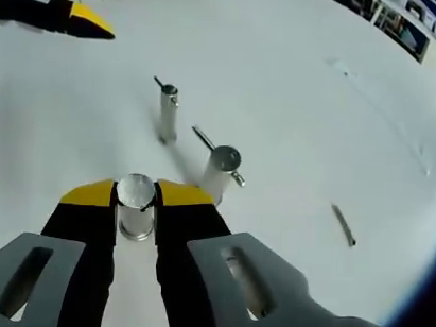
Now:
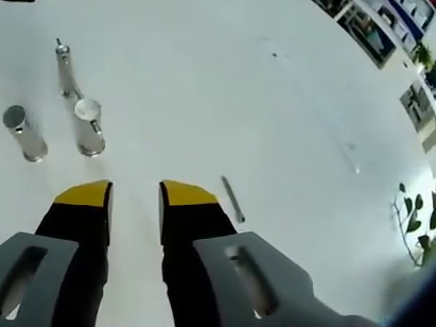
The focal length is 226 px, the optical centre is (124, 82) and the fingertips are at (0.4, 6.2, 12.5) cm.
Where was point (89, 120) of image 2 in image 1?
[229, 172]
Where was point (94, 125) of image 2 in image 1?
[235, 177]
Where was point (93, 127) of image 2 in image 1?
[235, 179]
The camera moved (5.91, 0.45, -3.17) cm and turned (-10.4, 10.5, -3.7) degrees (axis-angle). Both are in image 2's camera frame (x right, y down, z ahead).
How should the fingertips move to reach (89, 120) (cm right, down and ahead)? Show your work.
In image 1: (229, 172)
Lens distortion: too large to triangulate
Estimated depth: about 15.4 cm
Right of the camera = (x - centre x) * depth / focal length = (89 - 124) * 15.4 / 226 = -2.4 cm
Down from the camera = (y - centre y) * depth / focal length = (120 - 82) * 15.4 / 226 = 2.6 cm
Offset = (right, down, depth) - fingertips = (-2.4, 2.6, 15.4) - (0.4, 6.2, 12.5) = (-2.8, -3.6, 2.9) cm
Between the fingers? no
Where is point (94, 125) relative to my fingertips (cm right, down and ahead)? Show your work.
In image 1: (235, 177)
Lens distortion: too large to triangulate
Estimated depth: about 15.6 cm
Right of the camera = (x - centre x) * depth / focal length = (94 - 124) * 15.6 / 226 = -2.1 cm
Down from the camera = (y - centre y) * depth / focal length = (125 - 82) * 15.6 / 226 = 3.0 cm
Offset = (right, down, depth) - fingertips = (-2.1, 3.0, 15.6) - (0.4, 6.2, 12.5) = (-2.5, -3.2, 3.1) cm
Between the fingers? no
